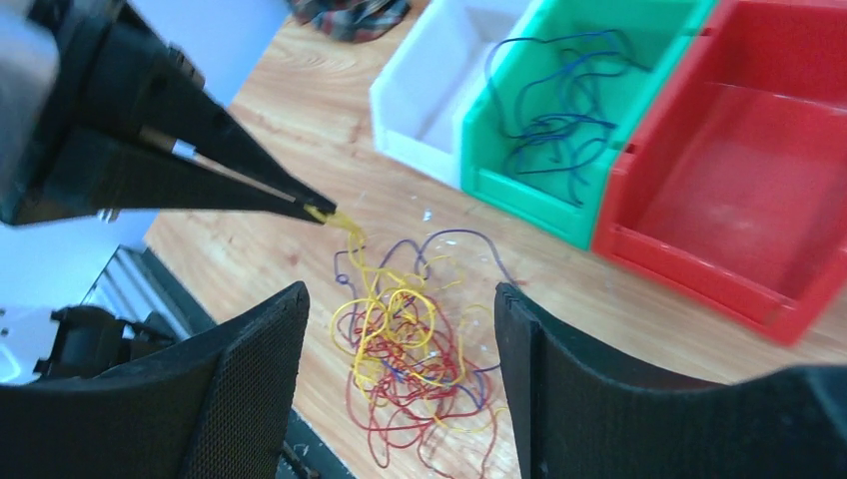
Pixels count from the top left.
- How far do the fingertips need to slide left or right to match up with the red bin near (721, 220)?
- Right 21.2cm
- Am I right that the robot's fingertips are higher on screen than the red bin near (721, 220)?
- No
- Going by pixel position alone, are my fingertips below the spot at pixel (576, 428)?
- No
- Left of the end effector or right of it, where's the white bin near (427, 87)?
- Right
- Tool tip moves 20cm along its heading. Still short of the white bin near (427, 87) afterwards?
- Yes
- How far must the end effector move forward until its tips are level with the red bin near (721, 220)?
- 11.6cm
